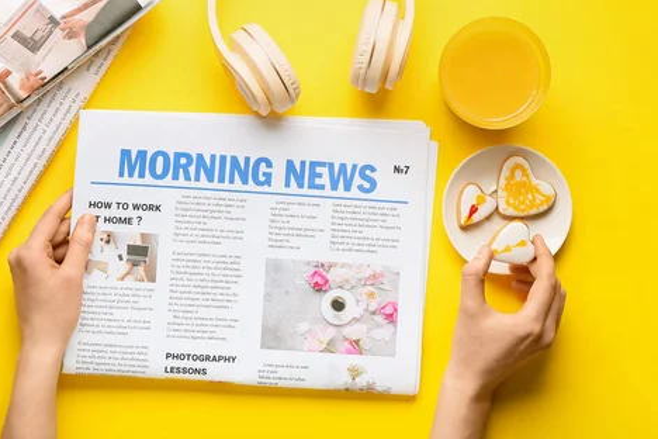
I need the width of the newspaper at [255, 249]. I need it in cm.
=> My estimate is 30.7 cm.
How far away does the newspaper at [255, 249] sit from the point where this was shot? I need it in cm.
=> Approximately 99.4 cm.
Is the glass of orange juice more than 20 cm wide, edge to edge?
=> no
